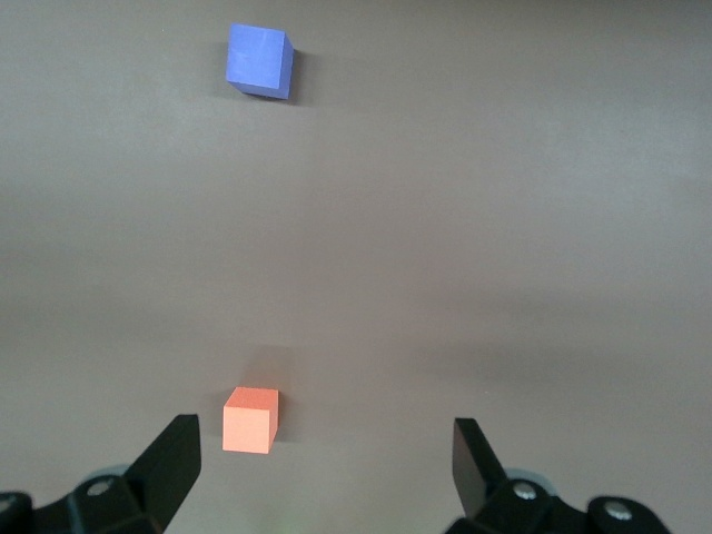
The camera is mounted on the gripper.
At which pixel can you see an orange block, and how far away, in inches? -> (249,419), 21.8in
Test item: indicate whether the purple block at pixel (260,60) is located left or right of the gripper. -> left
